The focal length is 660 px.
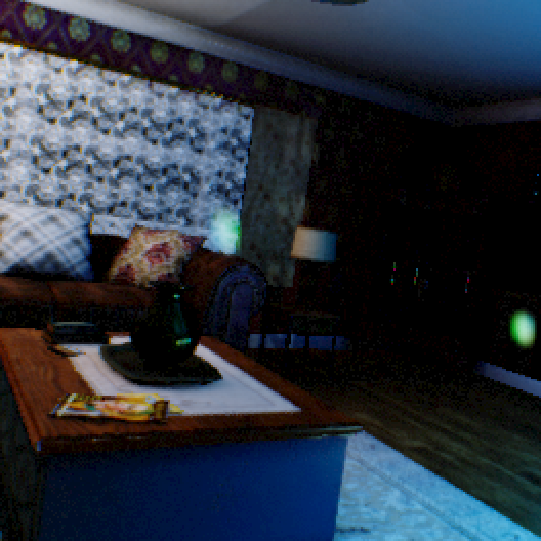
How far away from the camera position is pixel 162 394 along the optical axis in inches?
103

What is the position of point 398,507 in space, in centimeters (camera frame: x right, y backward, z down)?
(69, -335, 125)

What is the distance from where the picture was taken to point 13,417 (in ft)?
9.40

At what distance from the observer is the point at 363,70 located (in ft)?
23.5

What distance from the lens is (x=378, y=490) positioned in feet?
11.7

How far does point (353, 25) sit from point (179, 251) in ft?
8.12

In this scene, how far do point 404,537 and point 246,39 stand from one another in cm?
535

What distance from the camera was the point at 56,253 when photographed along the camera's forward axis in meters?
5.72

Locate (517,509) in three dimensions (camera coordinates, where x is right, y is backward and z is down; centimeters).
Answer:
(142, -353, 137)

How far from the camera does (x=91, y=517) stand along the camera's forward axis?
84.6 inches

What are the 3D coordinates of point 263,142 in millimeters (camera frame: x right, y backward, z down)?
(-8, -7162, -1357)

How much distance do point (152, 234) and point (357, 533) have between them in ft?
12.3

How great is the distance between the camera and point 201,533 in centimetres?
230

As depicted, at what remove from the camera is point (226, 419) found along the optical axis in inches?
93.2

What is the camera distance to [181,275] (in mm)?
5901

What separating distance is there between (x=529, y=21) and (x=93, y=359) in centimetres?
390

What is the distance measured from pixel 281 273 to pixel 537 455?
12.0ft
